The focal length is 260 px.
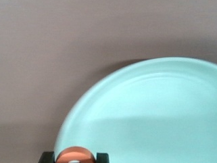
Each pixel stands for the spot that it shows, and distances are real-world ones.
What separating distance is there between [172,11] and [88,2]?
0.075 metres

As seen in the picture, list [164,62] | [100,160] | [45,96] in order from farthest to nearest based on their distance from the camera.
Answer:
[45,96] > [164,62] > [100,160]

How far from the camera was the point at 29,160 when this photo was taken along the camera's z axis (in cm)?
25.6

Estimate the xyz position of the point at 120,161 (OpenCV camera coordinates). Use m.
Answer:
(0.011, 0.078, 0.256)

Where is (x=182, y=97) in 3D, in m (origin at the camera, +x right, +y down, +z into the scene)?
(0.067, 0.015, 0.244)

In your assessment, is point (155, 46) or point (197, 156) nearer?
point (155, 46)

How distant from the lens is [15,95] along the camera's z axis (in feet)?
0.787

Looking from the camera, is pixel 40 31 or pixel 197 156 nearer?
pixel 40 31

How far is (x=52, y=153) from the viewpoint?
6.09 inches

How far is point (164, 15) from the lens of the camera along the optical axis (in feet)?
0.765

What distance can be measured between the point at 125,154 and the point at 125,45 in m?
0.105

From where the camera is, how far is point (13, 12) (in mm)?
223

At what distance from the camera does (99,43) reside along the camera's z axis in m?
0.234

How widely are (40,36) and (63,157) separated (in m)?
0.123

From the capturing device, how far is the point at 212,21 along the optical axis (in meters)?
0.238

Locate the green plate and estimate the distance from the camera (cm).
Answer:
(180, 133), 25.4 cm

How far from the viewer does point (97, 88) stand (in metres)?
0.216

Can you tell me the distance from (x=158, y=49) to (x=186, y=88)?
4.4 centimetres
